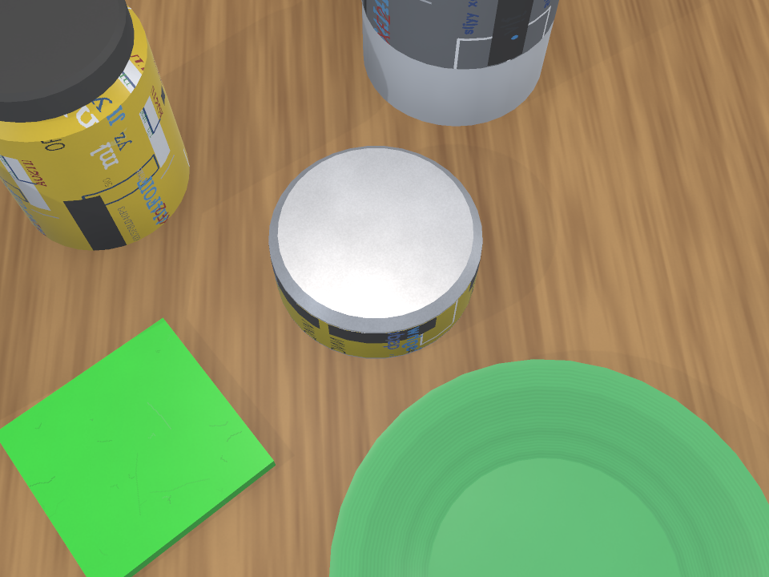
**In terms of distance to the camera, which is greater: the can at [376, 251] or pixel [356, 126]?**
pixel [356, 126]

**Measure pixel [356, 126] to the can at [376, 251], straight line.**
3.7 inches

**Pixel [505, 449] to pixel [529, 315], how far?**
2.4 inches

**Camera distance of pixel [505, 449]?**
13.0 inches

